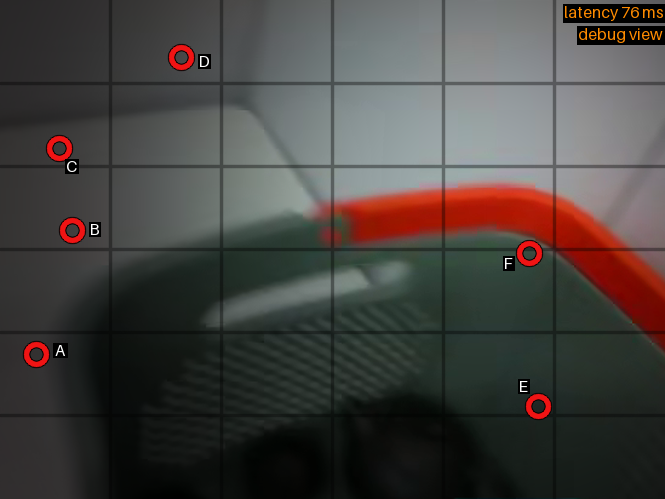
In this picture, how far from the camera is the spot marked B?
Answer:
0.556 metres
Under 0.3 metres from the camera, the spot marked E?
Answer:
no
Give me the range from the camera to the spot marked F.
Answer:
0.382 metres
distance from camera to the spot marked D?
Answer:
0.652 metres
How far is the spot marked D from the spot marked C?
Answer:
0.130 metres
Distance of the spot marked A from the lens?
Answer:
0.474 metres
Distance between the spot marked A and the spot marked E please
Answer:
0.311 metres
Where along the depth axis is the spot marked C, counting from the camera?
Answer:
0.621 metres
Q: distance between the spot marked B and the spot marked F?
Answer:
0.345 metres
